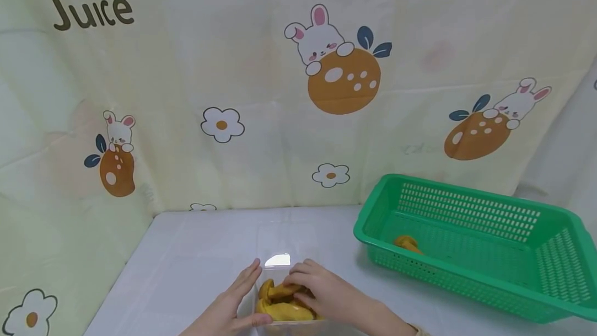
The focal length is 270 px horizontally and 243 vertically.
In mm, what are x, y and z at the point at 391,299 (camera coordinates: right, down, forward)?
(170, 269, 523)

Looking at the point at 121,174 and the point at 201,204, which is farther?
the point at 201,204

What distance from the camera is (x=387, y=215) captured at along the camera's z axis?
0.70 meters

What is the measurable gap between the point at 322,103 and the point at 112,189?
1.575 feet

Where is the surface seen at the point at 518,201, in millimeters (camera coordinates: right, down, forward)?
(444, 76, 604)

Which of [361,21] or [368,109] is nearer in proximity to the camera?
[361,21]

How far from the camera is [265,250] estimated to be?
0.62m

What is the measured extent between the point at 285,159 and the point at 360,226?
0.23m

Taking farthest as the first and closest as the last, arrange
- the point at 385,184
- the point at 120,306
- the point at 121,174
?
the point at 385,184 > the point at 121,174 > the point at 120,306

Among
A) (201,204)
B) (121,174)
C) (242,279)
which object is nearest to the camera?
(242,279)

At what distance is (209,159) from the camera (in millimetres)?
615

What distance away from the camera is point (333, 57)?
0.48m

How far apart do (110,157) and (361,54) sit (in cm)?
54.2

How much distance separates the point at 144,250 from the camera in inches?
24.00

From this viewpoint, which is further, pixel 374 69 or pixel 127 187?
pixel 127 187

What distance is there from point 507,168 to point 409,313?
46.0 cm

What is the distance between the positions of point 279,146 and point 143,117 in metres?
0.31

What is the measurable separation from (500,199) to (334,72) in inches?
18.01

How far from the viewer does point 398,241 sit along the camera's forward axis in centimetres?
58.8

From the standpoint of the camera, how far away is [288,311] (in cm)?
40.7

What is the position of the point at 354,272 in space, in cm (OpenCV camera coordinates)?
(11.1, 23.7, 56.9)

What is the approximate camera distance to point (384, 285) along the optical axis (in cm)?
54.2

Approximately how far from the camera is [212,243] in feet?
2.08
